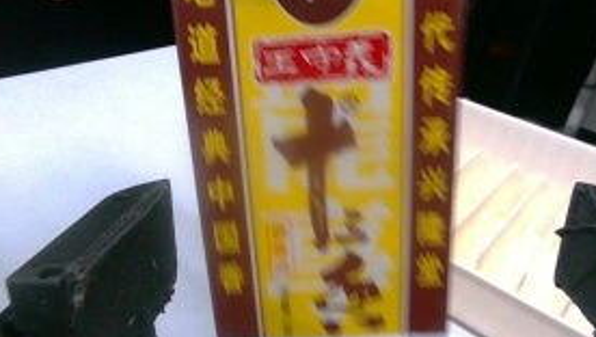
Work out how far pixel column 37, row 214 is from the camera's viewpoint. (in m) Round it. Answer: 0.35
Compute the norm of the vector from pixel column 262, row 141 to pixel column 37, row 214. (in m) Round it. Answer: 0.32
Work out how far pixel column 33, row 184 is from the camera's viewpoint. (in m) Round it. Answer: 0.38
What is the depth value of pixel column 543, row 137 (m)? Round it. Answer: 0.34
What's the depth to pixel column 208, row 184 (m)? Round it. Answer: 0.09
